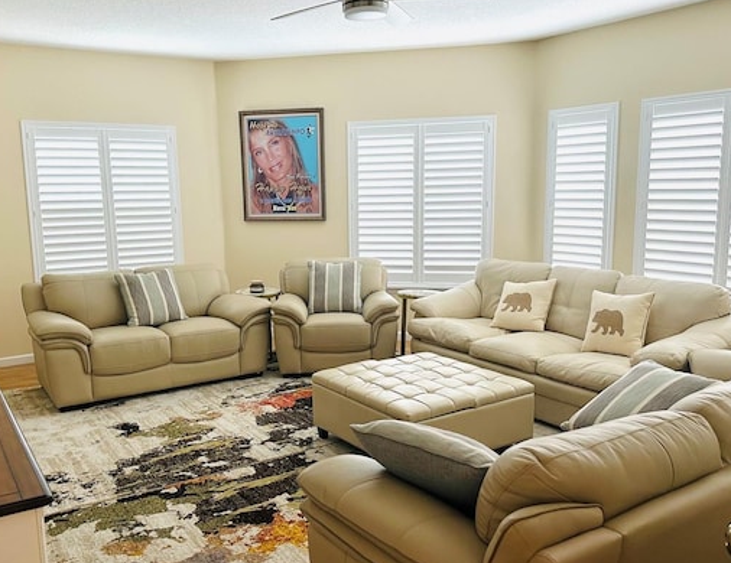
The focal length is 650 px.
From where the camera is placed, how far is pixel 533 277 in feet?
16.6

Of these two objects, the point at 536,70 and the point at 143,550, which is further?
the point at 536,70

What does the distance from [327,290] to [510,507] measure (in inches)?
159

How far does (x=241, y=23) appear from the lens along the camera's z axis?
16.2ft

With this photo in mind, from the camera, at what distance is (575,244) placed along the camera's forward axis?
5.85 meters

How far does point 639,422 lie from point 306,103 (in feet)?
17.3

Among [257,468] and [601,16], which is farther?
[601,16]

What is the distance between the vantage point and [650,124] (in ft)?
16.9

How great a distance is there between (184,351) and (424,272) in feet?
8.35

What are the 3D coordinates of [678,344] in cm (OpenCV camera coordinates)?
(175, 35, 369)

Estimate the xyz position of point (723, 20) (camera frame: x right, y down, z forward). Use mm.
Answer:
(2497, -1822, 4612)

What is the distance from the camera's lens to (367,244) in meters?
6.50

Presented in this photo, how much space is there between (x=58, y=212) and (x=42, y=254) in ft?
1.31

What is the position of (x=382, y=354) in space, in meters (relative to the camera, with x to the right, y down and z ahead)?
(0.13, 0.59, 5.26)

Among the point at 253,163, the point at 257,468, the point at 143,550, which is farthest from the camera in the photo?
the point at 253,163

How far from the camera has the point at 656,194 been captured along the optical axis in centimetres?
514

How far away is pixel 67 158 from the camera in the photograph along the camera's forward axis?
576 cm

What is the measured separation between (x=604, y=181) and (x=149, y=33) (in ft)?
12.9

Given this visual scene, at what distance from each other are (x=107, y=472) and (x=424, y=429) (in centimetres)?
235

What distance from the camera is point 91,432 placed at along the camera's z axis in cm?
412

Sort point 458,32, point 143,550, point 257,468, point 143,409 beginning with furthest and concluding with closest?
point 458,32, point 143,409, point 257,468, point 143,550

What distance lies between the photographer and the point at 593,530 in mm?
1444

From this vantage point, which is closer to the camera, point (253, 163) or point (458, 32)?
point (458, 32)
